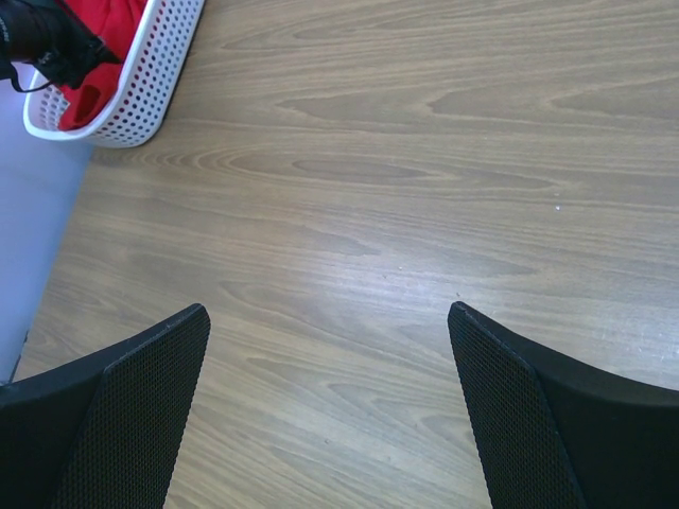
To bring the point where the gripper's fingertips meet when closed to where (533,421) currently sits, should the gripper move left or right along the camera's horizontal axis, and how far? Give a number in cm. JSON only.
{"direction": "right", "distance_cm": 4.5}

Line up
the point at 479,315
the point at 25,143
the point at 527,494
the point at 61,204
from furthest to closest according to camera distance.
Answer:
the point at 61,204
the point at 25,143
the point at 479,315
the point at 527,494

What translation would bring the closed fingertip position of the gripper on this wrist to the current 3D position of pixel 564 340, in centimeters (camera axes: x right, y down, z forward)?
(16.9, 4.2, 15.3)

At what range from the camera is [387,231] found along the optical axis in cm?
38.8

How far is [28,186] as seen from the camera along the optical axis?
2.102 feet

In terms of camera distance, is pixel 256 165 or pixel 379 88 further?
pixel 256 165

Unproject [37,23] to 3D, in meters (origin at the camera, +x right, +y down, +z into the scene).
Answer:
(-0.314, -0.240, 0.424)

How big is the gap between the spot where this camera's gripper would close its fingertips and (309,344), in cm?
26.0

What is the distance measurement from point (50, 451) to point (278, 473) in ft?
1.171

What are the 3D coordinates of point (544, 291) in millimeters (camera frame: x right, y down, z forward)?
(154, 26, 316)

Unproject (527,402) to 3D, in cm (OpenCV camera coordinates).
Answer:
(3.9, 3.0, 8.6)

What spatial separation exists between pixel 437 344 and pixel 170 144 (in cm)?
45.0

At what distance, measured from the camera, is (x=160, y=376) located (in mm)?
111

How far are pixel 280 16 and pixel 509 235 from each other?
40.7cm

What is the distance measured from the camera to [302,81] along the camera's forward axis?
48.3 centimetres

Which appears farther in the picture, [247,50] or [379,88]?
[247,50]

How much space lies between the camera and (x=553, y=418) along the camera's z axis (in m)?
0.076

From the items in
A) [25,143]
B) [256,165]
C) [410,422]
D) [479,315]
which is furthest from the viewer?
[25,143]

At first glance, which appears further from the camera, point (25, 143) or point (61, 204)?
point (61, 204)

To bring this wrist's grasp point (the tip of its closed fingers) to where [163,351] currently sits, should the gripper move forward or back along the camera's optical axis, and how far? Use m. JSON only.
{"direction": "back", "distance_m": 0.036}

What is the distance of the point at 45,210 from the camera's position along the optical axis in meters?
0.666

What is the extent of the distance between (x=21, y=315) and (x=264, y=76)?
0.549 meters

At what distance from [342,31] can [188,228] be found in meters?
0.296

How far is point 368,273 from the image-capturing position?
0.388 m

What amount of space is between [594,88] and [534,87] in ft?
0.151

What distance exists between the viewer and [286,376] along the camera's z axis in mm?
403

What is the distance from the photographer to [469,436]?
0.318 m
